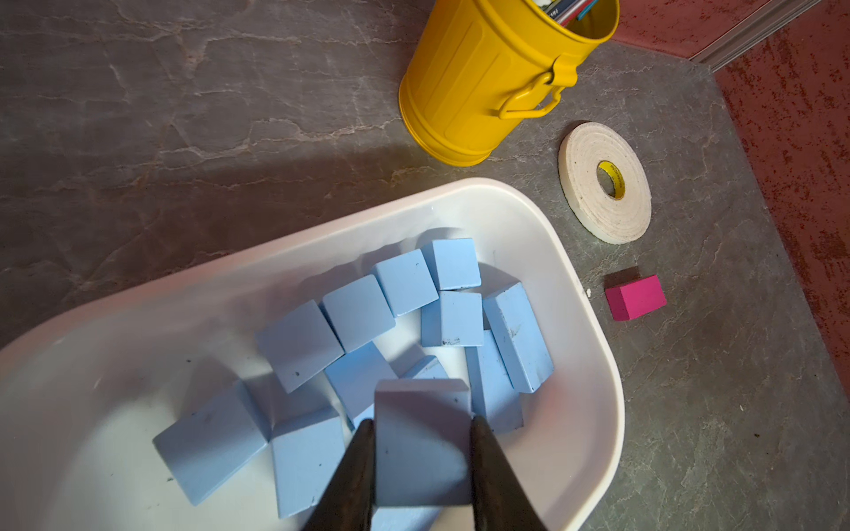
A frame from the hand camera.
Which side would I find the blue block seen at column 518, row 334 on relative to my fingers, left or right?
a. right
b. left
Answer: a. right
Is the white tub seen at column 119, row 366 positioned to the left or right of the gripper in this frame?
a. left
b. right
Answer: a. left
In which direction and by how much should the end effector translate sideways to align with the red block seen at column 635, row 297?
a. 19 cm left
b. 19 cm right
Answer: b. 19 cm right
What about the wooden block seen at column 423, row 415, within 3 cm of the jaw tips?
a. Yes
b. No
Answer: a. Yes
